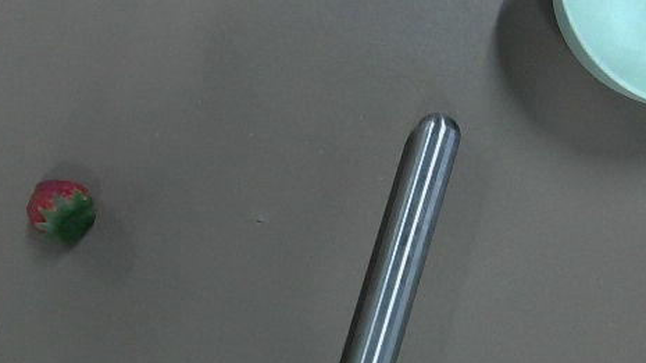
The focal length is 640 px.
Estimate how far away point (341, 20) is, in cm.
36.0
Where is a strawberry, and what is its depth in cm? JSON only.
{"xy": [60, 206], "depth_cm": 32.3}
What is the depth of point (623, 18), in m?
0.353
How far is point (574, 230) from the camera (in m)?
0.353
